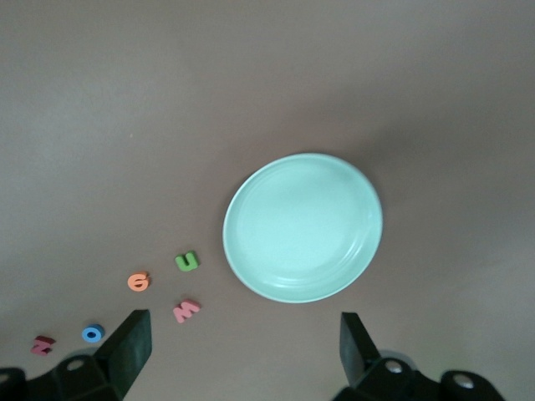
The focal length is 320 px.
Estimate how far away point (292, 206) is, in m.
0.41
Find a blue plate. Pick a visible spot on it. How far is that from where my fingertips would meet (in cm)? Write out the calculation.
Where the fingertips would meet: pixel (248, 319), depth ≈ 16.4 cm
Blue plate: pixel (303, 225), depth ≈ 41.6 cm
Ahead = object depth - fingertip depth = 41.6 - 16.4 = 25.2 cm
Right of the fingertips ≈ 5.5 cm
Down from the fingertips ≈ -3.0 cm
Straight-line distance = √(ahead² + right² + down²) = √(25.2² + 5.5² + (-3.0)²) = 26.0 cm
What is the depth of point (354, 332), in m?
0.13
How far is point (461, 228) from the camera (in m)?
0.44
